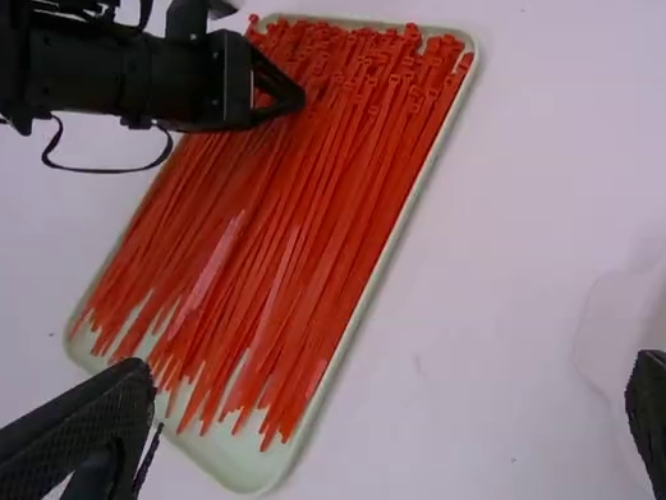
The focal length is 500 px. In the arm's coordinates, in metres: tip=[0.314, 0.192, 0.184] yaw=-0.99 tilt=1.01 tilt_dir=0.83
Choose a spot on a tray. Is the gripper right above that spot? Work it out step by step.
Tray: pixel (229, 458)
Where the gripper would land: (545, 443)
Gap right in the image ~ -0.205 m
Gap up in the image ~ -0.004 m
Image right, in the arm's axes = (cos(yaw), sin(yaw)) = (cos(-0.99), sin(-0.99)) = (0.549, -0.836)
Image up, in the arm's axes = (-sin(yaw), cos(yaw)) = (0.836, 0.549)
Move = gap right * image right + gap up * image up = -0.205 * (0.549, -0.836) + (-0.004) * (0.836, 0.549) = (-0.116, 0.169) m
Target = tip + move = (0.314, 0.192) + (-0.116, 0.169) = (0.198, 0.361) m
Length of the move = sqrt((-0.116)**2 + 0.169**2) = 0.205 m
Lined up (within 0.02 m)? 0.205 >= 0.02, so no
